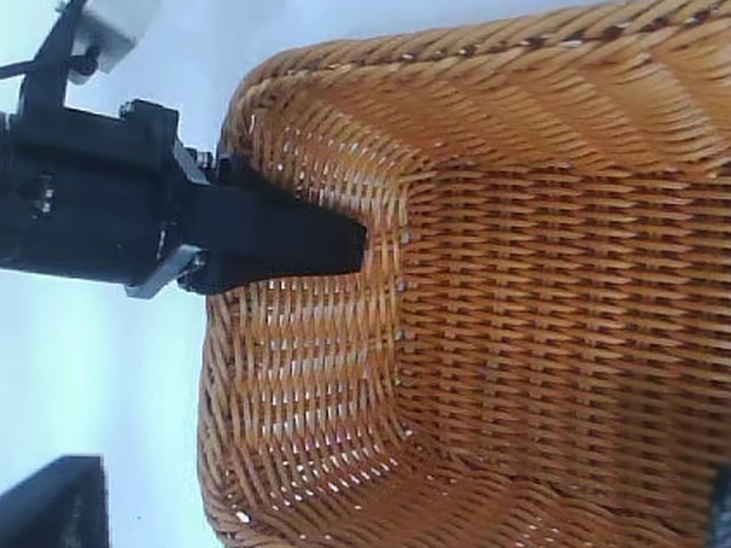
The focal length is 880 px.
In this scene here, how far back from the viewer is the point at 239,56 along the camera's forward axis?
0.476m

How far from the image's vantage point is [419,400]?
37.3 cm

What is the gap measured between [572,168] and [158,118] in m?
0.149

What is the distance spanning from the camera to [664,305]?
11.62 inches

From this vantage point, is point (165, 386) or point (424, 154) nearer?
point (424, 154)

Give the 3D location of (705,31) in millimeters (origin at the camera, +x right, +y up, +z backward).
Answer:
(80, 57, -206)

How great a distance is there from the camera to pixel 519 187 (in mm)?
339

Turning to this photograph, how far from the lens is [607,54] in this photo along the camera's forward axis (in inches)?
8.99

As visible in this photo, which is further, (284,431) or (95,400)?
(95,400)

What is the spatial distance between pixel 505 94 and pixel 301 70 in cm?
8.0

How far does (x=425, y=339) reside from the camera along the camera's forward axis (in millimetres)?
367

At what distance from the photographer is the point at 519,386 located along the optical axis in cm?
33.4

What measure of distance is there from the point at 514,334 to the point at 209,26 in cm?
26.6

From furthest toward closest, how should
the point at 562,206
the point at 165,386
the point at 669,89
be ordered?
the point at 165,386
the point at 562,206
the point at 669,89

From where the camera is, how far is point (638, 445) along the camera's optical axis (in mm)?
298

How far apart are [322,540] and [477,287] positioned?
0.369ft

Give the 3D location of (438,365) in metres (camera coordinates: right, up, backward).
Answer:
(0.030, -0.038, -0.363)

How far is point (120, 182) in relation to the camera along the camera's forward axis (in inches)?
12.11

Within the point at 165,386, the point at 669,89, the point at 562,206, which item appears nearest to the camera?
the point at 669,89

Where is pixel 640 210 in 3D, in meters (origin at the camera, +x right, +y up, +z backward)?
(0.095, 0.022, -0.303)

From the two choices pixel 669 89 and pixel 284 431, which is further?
pixel 284 431

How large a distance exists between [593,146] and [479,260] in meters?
0.072

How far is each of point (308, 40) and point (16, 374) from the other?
0.367 meters
